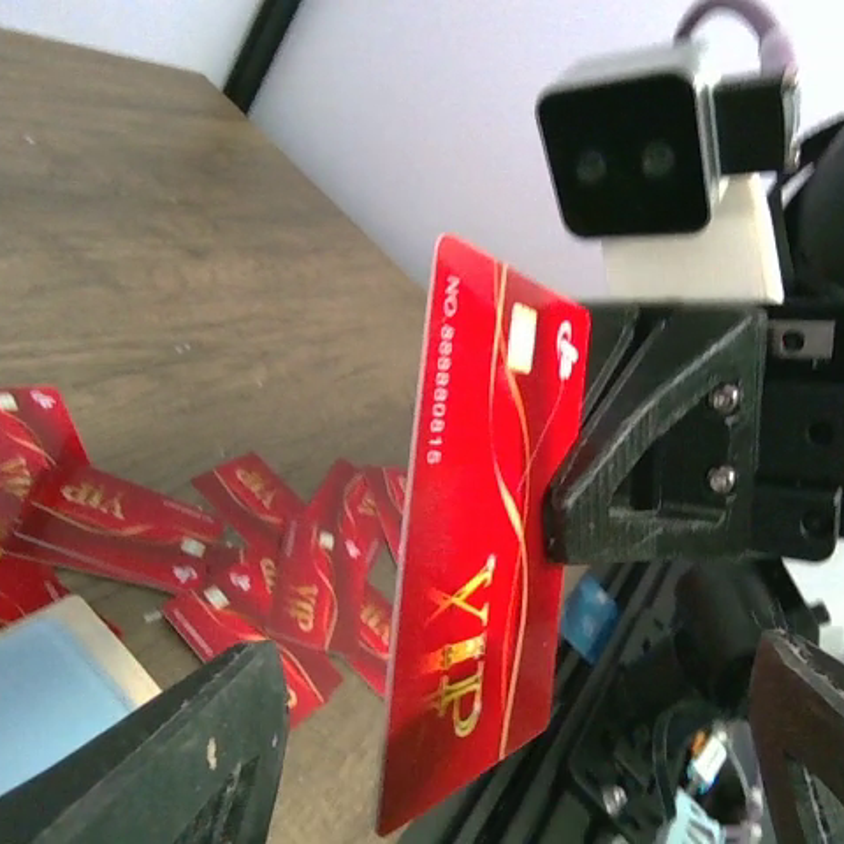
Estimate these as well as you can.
fingertips → the red VIP card located at <13, 431> = 14.1 inches
axial distance tip to the red credit card located at <502, 378> = 1.4 inches
claw alignment to the red credit card located at <502, 378> = 0.1 inches to the left and 1.2 inches up
